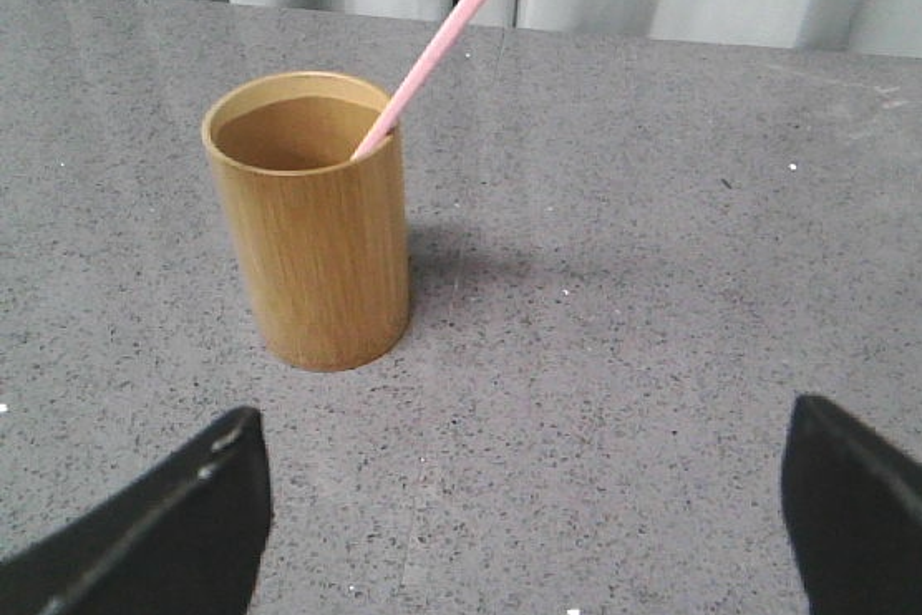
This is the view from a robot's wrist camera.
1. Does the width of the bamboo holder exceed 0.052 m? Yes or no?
Yes
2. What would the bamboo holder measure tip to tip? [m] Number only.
0.148
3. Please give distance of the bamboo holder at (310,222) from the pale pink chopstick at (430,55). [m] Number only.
0.088
